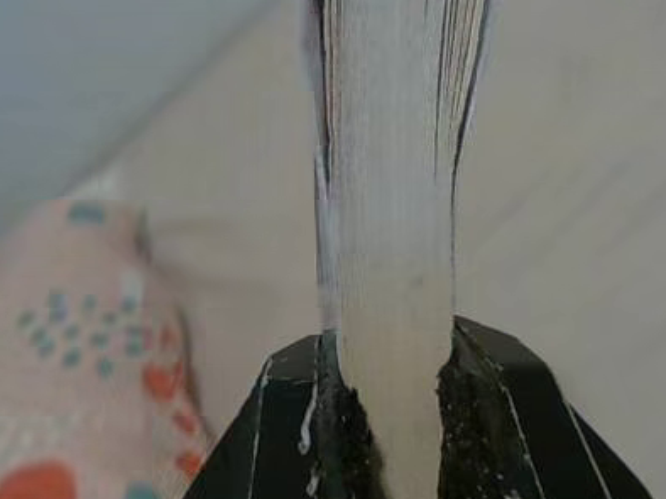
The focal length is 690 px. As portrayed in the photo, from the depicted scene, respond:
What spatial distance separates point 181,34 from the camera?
91.3 centimetres

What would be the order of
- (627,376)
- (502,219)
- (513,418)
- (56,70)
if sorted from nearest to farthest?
(513,418), (627,376), (502,219), (56,70)

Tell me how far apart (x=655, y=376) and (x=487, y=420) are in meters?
0.34

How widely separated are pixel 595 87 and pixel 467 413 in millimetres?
488

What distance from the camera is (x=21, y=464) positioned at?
40.9 centimetres

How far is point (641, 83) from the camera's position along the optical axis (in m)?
0.49

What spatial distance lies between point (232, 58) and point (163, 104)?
0.12 m

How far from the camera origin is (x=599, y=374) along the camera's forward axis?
1.260ft

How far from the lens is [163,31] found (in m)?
0.90

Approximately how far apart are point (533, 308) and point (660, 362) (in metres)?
0.08

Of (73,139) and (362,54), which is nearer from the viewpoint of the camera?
(362,54)

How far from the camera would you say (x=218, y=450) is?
0.07 meters

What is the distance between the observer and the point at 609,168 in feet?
1.51

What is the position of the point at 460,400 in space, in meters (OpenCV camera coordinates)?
(0.014, 0.016, 0.074)

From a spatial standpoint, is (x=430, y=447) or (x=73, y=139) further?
(x=73, y=139)

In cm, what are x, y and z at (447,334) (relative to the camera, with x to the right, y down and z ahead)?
(1.3, 1.0, 8.1)

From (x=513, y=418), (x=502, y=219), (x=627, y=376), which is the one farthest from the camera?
(x=502, y=219)

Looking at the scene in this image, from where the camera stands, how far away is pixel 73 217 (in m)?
0.65

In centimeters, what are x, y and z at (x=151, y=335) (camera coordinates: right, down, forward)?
(-14.2, 6.8, 53.5)

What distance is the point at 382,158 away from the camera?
0.08 m

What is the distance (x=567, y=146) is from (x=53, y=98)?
26.41 inches

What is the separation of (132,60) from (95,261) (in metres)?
0.41
